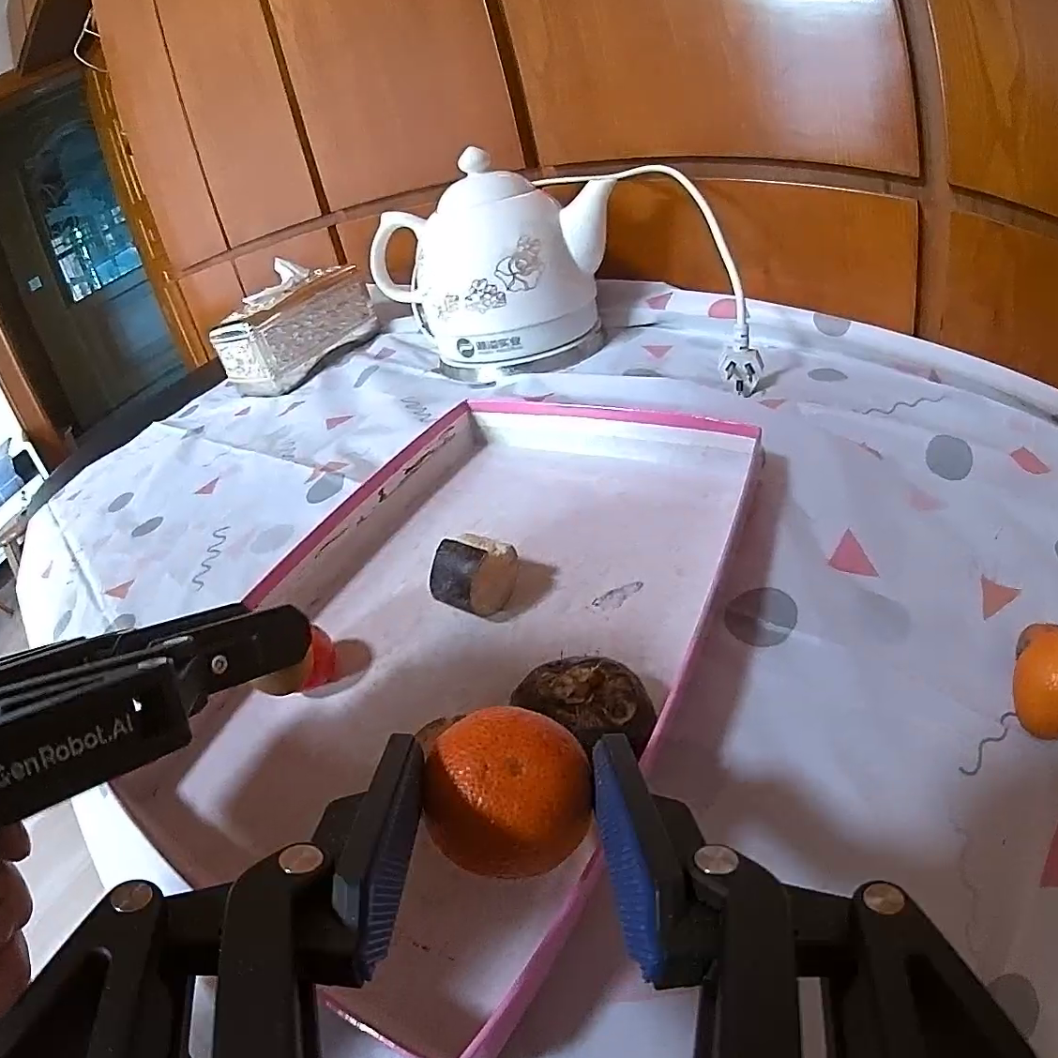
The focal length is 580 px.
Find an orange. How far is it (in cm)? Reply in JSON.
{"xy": [506, 801], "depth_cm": 10.7}
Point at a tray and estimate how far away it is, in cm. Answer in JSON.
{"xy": [620, 509], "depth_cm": 28.6}
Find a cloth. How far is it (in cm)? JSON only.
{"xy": [938, 505], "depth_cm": 24.9}
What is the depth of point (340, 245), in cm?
72.2
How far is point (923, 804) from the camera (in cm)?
14.9
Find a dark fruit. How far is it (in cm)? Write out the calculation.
Pixel: (594, 695)
Endpoints: (539, 665), (648, 739)
Span in the image = √((648 - 539)² + (739 - 665)²) = 132 px
Actual span ≈ 4.3 cm
Depth = focal length · actual span / span in the image = 580 · 4.3 / 132 = 18.9 cm
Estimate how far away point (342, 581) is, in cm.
28.9
